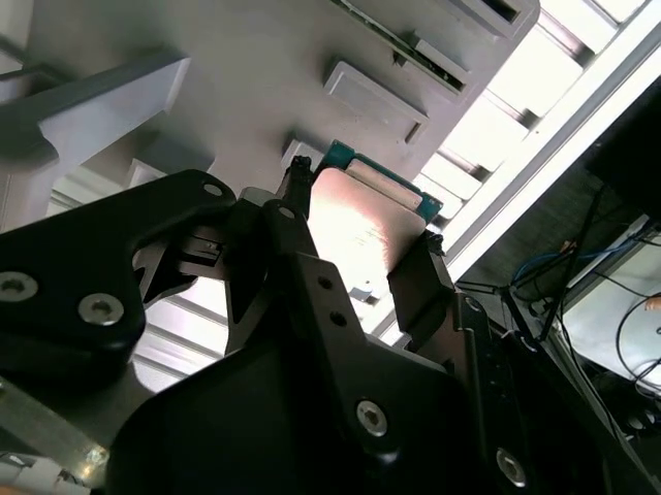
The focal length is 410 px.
Operator: how far away is the spot at pixel (123, 382) from the cpu at (365, 228)
Use inches. Tell me briefly.
Robot: Just about 3.7 inches.
Operator: Which one is closer up, the cpu at (365, 228) or the spot at pixel (172, 447)? Tell me briefly.
Robot: The spot at pixel (172, 447), it seems.
Operator: how far behind the spot at pixel (130, 401), depth-wise, is the spot at pixel (586, 218)? Use inches. Tell me briefly.
Robot: by 43.2 inches
Operator: Hey, which is nearer the camera, the spot at pixel (573, 216) or the spot at pixel (413, 261)? Tell me briefly.
Robot: Closer: the spot at pixel (413, 261)
Operator: The spot at pixel (327, 31) is how far from the camera? Use inches. Tell me briefly.
Robot: Roughly 8.1 inches from the viewpoint.
